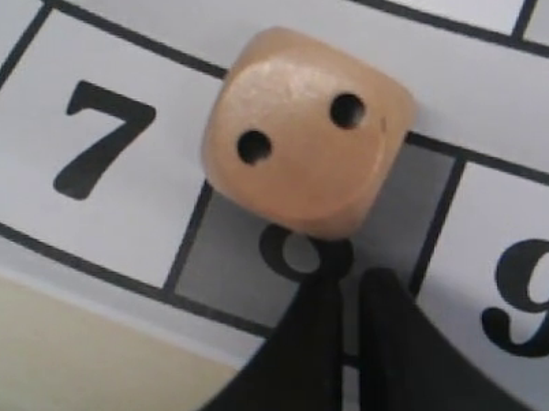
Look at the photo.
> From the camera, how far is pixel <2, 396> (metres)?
It's about 0.148 metres away.
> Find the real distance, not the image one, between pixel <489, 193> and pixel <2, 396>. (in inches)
The distance is about 4.3 inches.
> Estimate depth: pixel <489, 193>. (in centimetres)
Its depth is about 12.9 centimetres.
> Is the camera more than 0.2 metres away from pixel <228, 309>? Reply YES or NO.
NO
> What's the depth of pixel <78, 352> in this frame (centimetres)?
Approximately 14.5 centimetres.
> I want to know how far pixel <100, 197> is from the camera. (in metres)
That's 0.140 metres.
